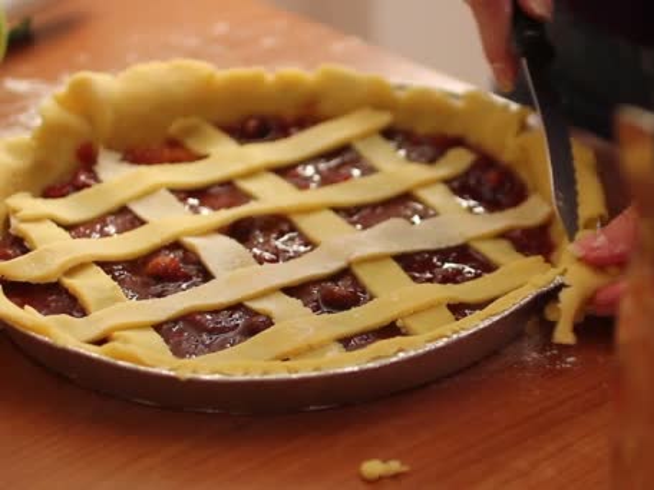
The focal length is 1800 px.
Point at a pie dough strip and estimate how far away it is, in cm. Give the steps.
Position in the image: (306, 270)
Opposite edges: (0, 313), (547, 205)
Size in pixels = sqrt((547 - 0)^2 + (313 - 205)^2) = 558 px
Physical size: about 25.3 cm
Depth = focal length * physical size / size in pixels = 1800 * 25.3 / 558 = 81.6 cm
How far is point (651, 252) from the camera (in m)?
0.531
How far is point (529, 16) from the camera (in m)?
0.869
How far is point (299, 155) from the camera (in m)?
0.916
